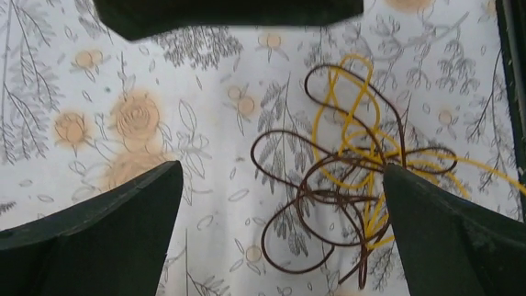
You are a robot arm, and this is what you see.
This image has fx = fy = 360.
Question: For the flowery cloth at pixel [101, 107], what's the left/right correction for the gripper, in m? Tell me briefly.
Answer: Just about 0.113 m to the left.

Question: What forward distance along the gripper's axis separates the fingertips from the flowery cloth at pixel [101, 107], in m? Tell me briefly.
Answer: About 0.069 m, forward only.

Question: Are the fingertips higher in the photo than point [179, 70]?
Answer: No.

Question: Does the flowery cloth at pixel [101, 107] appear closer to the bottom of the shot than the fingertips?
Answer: No.

